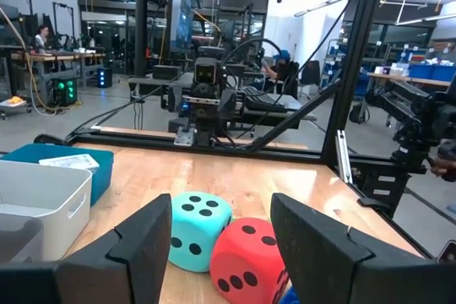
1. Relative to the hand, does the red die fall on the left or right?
right
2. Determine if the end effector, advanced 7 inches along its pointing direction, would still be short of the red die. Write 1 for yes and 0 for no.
0
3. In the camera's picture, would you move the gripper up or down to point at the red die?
down
